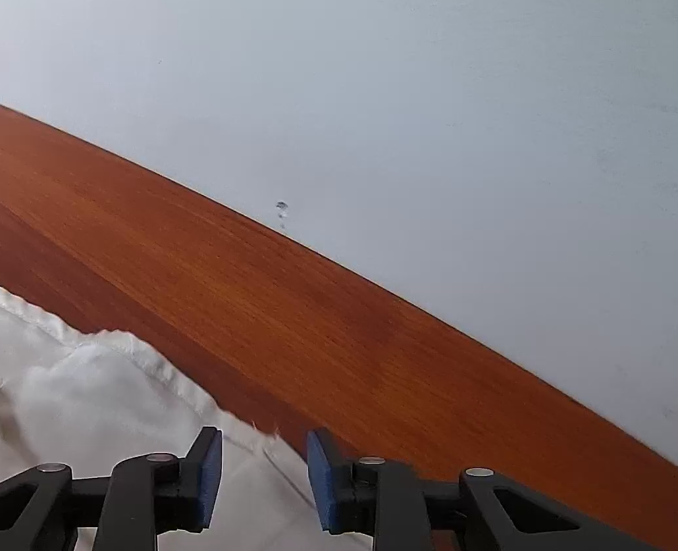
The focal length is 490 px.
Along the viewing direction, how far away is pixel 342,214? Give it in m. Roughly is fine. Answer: ~0.30 m
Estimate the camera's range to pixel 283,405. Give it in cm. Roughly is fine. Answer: ~23 cm
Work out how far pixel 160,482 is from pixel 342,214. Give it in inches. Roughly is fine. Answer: ~9 in
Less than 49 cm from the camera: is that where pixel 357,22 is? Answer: yes
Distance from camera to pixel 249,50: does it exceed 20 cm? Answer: yes
